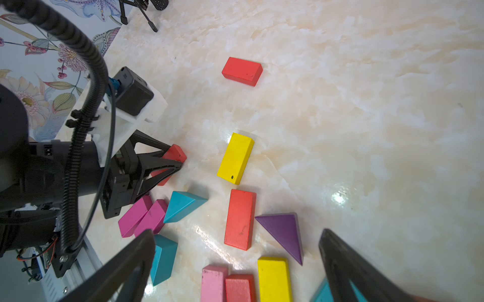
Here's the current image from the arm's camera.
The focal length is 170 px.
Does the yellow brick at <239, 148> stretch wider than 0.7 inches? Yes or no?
yes
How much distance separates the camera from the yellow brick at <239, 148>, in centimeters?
22.6 centimeters
